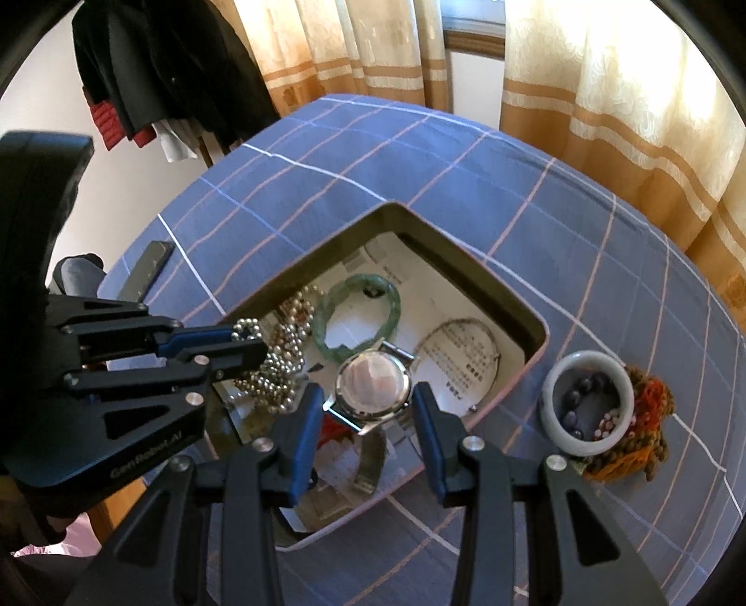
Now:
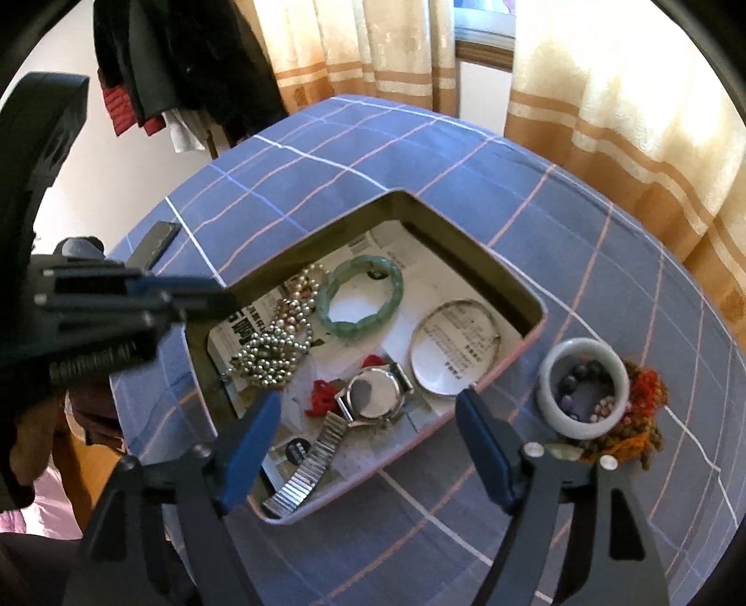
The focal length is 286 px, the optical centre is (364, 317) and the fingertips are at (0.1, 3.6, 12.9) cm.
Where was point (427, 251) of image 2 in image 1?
[424, 264]
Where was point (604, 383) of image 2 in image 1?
[609, 394]
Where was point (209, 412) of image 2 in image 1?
[212, 443]
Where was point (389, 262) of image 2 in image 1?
[384, 280]
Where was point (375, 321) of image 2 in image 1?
[373, 344]
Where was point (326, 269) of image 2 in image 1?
[320, 290]
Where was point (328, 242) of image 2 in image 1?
[321, 261]
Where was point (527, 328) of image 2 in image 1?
[529, 345]
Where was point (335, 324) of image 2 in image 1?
[332, 350]
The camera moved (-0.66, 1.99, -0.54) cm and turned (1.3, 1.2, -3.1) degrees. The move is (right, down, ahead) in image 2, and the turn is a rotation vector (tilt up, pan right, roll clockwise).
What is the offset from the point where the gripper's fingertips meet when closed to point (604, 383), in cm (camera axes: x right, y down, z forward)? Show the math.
Match in image 1: (609, 394)
Lens distortion: too large to triangulate
Estimated depth ≈ 15.2 cm
Right of the camera ≈ 17.8 cm
Down from the camera ≈ 4.9 cm
Offset = (right, down, depth) − fingertips = (17.8, 4.9, 15.2) − (0.1, 3.6, 12.9) = (17.7, 1.3, 2.3) cm
Is that point where the fingertips would close? no
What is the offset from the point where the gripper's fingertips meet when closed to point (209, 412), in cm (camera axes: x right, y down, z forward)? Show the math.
Match in image 1: (212, 443)
Lens distortion: too large to triangulate
Estimated depth ≈ 14.2 cm
Right of the camera ≈ -9.1 cm
Down from the camera ≈ 5.5 cm
Offset = (right, down, depth) − fingertips = (-9.1, 5.5, 14.2) − (0.1, 3.6, 12.9) = (-9.2, 1.9, 1.3) cm
Is that point where the fingertips would close? no
